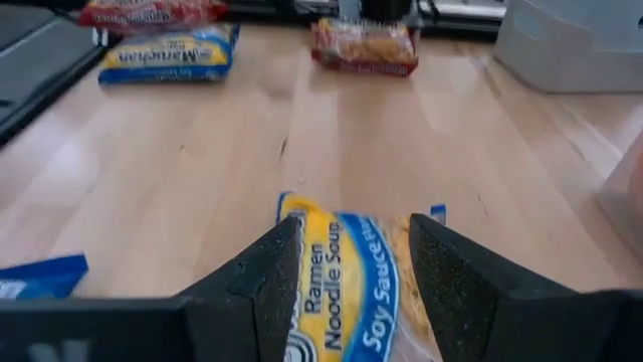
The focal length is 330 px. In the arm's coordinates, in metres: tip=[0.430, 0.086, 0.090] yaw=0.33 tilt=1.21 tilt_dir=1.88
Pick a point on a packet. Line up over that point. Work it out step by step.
Packet: pixel (342, 277)
Spot straight below the gripper: (335, 324)
Gap right in the picture ≈ 0.004 m
Gap up in the picture ≈ 0.023 m
Picture right, in the arm's axes = (cos(yaw), sin(yaw)) = (cos(0.33), sin(0.33)) = (0.946, 0.324)
Picture up, in the arm's axes = (-sin(yaw), cos(yaw)) = (-0.324, 0.946)
Move = gap right * picture right + gap up * picture up = 0.004 * (0.946, 0.324) + 0.023 * (-0.324, 0.946) = (-0.004, 0.023) m
Goal = tip + move = (0.430, 0.086) + (-0.004, 0.023) = (0.426, 0.109) m
Distance to move = sqrt((-0.004)^2 + 0.023^2) = 0.023 m
Lined up before the move (within 0.02 m)? 0.023 >= 0.02, so no
